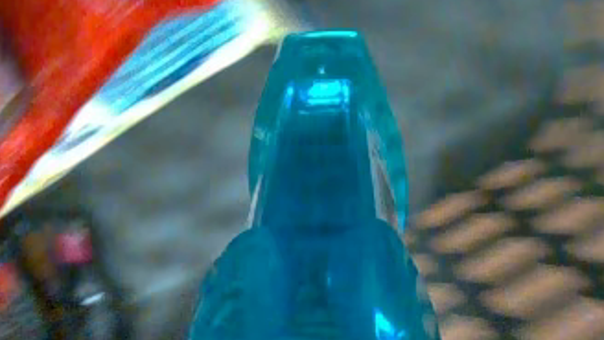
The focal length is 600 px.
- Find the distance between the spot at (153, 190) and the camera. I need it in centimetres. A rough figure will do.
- Depth: 27 centimetres.
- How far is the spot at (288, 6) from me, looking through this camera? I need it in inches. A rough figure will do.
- About 10 inches from the camera.
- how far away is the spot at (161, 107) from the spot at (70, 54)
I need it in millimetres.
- I'd say 73 millimetres.
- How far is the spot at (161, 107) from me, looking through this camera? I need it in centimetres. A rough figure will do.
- 26 centimetres.
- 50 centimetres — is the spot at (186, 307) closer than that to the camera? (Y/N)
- Y
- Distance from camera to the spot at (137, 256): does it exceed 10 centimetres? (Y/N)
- Y
